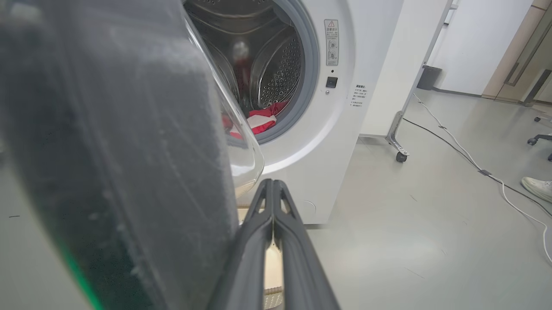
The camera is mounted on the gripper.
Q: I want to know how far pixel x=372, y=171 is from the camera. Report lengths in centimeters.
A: It's about 106.0 centimeters away.
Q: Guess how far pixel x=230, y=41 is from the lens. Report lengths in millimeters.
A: 645 millimeters or so.
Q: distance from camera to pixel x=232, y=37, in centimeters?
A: The depth is 63.7 centimeters.
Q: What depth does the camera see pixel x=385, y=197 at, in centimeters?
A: I'd say 90.0 centimeters.
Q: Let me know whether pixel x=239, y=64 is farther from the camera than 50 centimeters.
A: yes
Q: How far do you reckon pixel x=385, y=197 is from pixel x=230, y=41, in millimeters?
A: The distance is about 839 millimeters.
